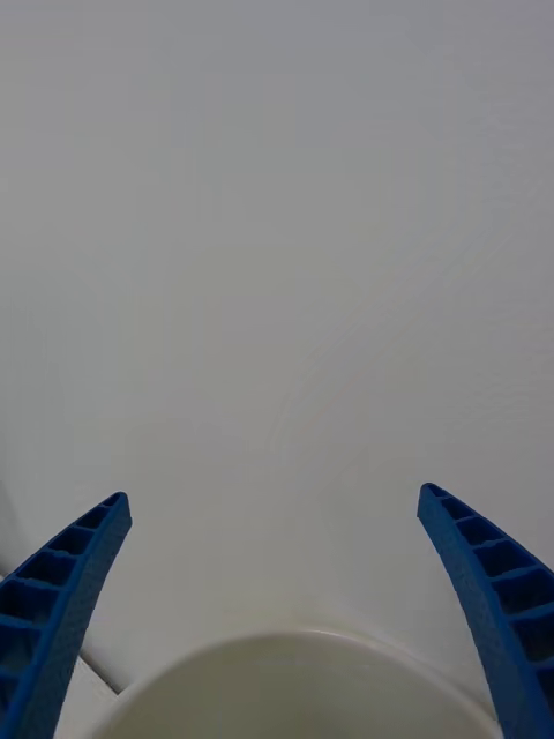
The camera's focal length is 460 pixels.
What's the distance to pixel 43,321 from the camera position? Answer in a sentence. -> Pixel 43,321 sits 420 mm from the camera.
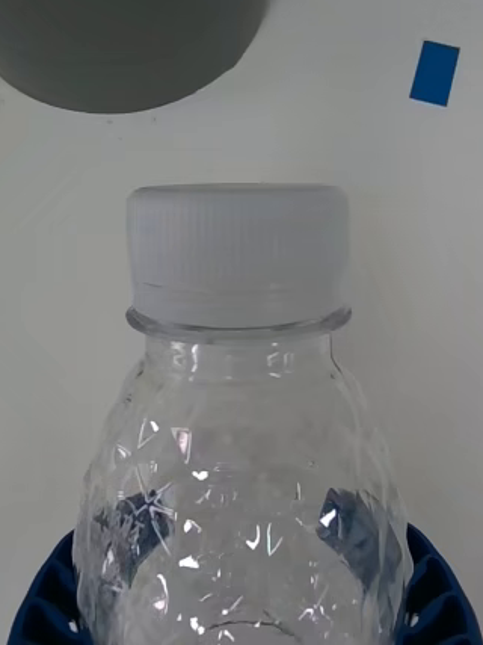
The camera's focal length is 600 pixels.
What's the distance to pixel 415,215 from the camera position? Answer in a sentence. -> Pixel 415,215 sits 276 mm from the camera.
